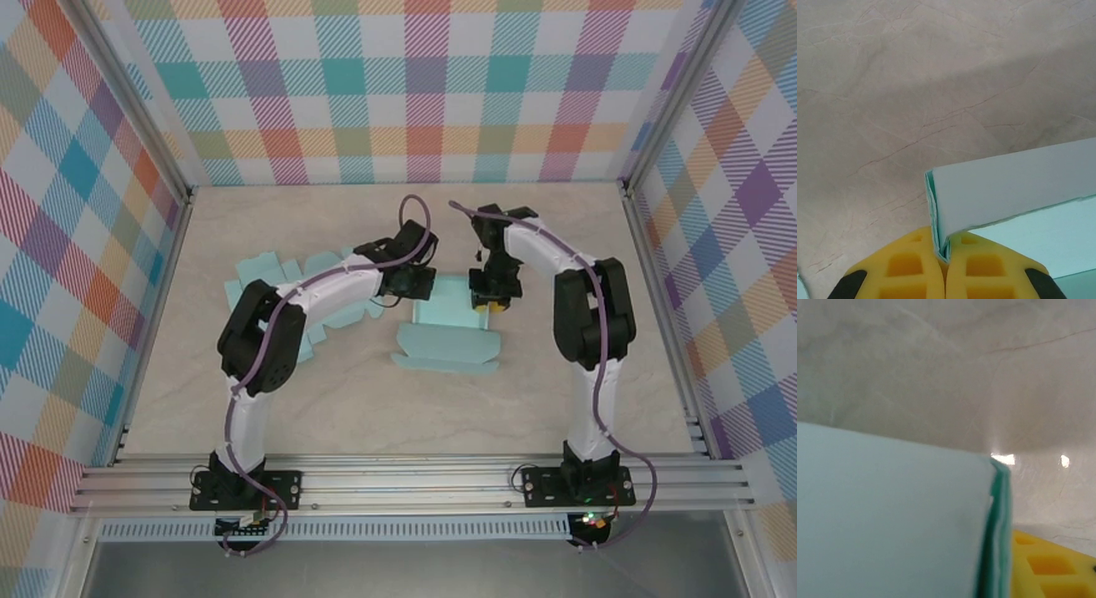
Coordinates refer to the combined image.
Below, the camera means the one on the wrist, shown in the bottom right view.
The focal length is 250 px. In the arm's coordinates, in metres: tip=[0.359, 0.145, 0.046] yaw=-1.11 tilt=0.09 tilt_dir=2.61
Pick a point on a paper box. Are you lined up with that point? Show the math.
Paper box: pixel (887, 511)
Spot straight below the gripper: (976, 534)
Gap right in the picture ≈ -0.037 m
Gap up in the picture ≈ 0.007 m
Picture right, in the arm's axes = (cos(yaw), sin(yaw)) = (cos(-1.11), sin(-1.11)) = (0.445, -0.896)
Picture up, in the arm's axes = (-sin(yaw), cos(yaw)) = (0.896, 0.445)
Move = gap right × picture right + gap up × picture up = -0.037 × (0.445, -0.896) + 0.007 × (0.896, 0.445) = (-0.010, 0.036) m
Target = tip + move = (0.359, 0.145) + (-0.010, 0.036) = (0.349, 0.181) m
Length of the move = √((-0.010)² + 0.036²) = 0.037 m
Lined up (within 0.02 m)? 0.037 ≥ 0.02, so no
